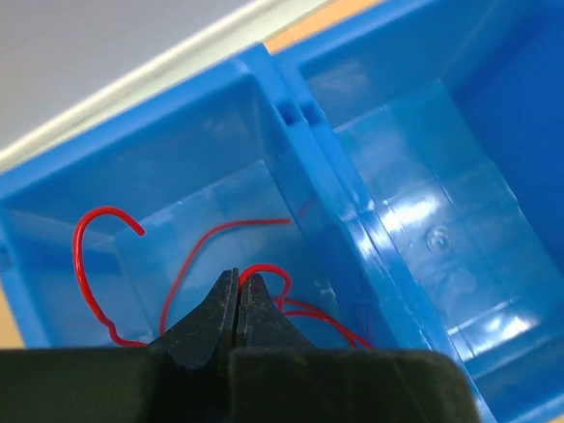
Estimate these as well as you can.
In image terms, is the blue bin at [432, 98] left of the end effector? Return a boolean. False
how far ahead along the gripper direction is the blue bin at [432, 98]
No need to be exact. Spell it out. Eighteen centimetres.
